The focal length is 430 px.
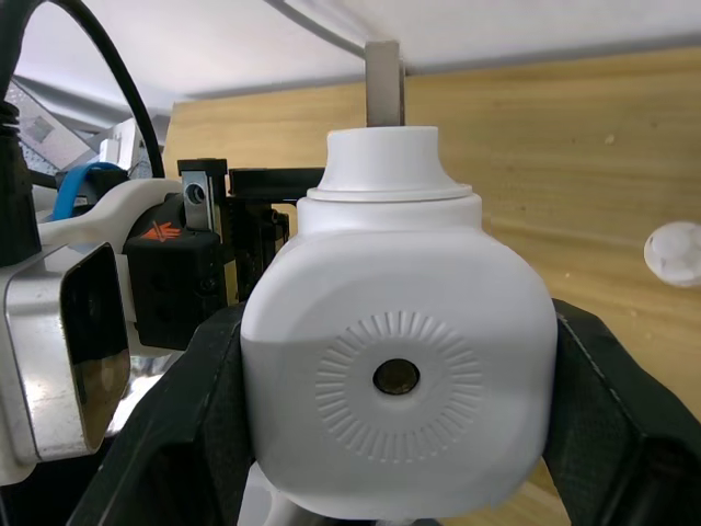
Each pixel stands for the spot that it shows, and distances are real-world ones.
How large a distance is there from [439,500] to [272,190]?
9.9cm

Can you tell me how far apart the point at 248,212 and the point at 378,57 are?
0.266 feet

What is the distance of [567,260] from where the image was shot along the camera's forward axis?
0.235 m

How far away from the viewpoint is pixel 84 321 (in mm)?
93

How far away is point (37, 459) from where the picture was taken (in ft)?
0.279

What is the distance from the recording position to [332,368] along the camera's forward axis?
0.073 metres

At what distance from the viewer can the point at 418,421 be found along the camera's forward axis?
76 mm

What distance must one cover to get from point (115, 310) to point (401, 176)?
8.2 cm

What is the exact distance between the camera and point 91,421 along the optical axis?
0.088 metres

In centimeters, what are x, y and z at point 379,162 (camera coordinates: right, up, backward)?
(0.5, 1.8, -7.6)

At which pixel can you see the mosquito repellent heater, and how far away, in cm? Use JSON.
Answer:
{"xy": [395, 384], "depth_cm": 7.7}

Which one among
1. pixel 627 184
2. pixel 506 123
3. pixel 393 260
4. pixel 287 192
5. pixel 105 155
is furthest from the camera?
pixel 105 155

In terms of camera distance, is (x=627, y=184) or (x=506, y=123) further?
(x=506, y=123)

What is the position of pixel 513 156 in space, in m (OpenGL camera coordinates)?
(0.101, 0.067, -0.263)

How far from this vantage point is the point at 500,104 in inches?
10.80

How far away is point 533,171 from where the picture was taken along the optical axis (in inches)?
9.99

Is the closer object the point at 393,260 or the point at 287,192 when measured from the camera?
the point at 393,260
